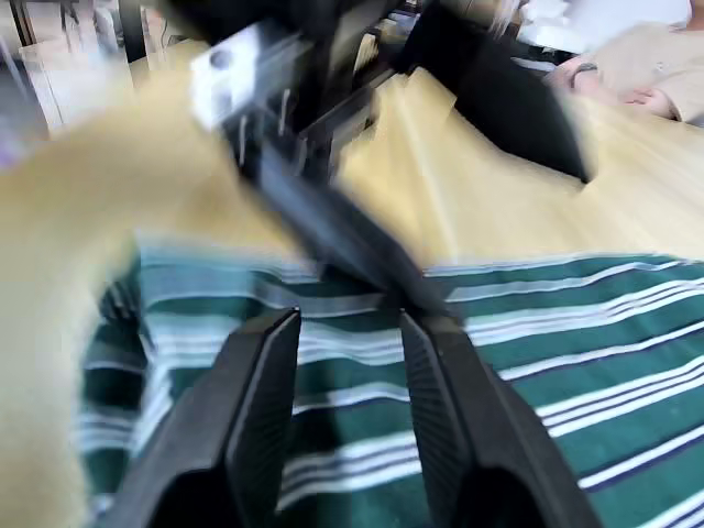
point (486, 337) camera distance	0.145 metres
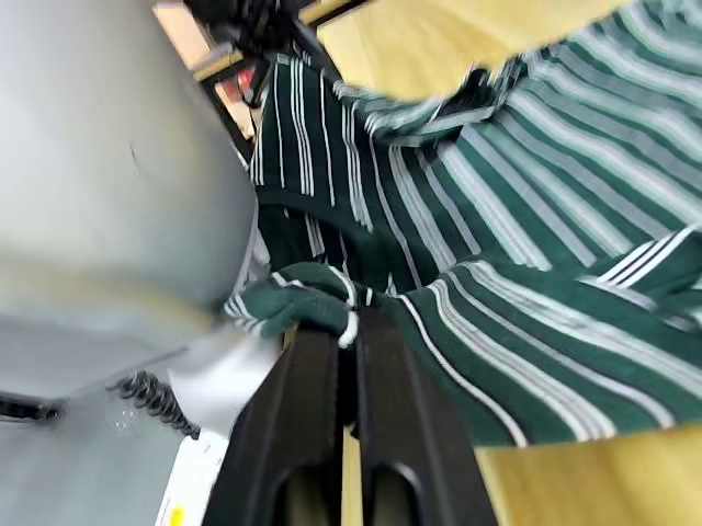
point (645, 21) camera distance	0.255 metres
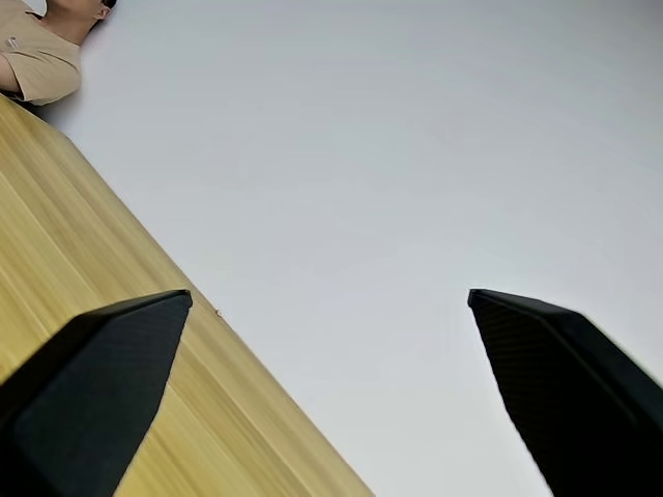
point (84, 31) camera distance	0.888 metres
